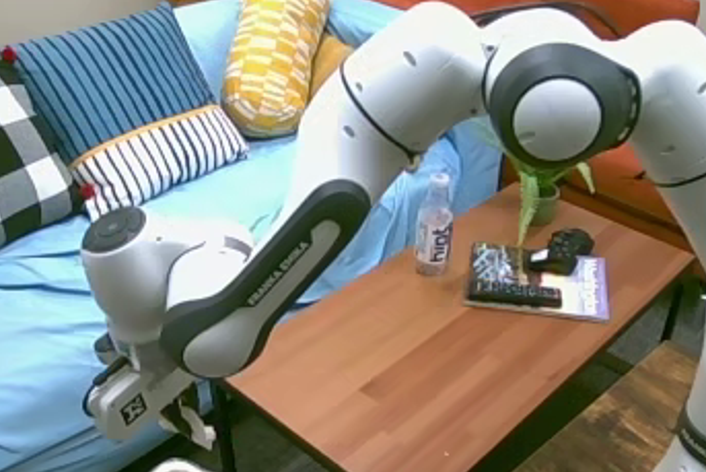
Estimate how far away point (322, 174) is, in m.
0.733
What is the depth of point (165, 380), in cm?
95.0
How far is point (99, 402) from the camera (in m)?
0.893
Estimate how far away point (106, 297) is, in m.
0.832
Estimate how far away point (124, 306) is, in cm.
83.5
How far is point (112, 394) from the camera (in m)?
0.892
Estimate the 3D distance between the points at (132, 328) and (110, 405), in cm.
9.5
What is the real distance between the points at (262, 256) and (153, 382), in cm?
27.8
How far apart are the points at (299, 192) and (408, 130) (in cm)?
11.3
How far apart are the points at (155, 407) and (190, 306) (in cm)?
23.0
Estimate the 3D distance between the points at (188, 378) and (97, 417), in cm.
11.7
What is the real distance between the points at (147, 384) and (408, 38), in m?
0.489
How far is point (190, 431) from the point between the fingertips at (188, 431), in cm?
1.8
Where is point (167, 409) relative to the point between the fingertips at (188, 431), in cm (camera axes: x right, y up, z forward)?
-0.9, 4.1, -7.1
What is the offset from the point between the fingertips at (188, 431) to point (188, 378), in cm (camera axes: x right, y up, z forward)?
1.7, 7.8, -7.4
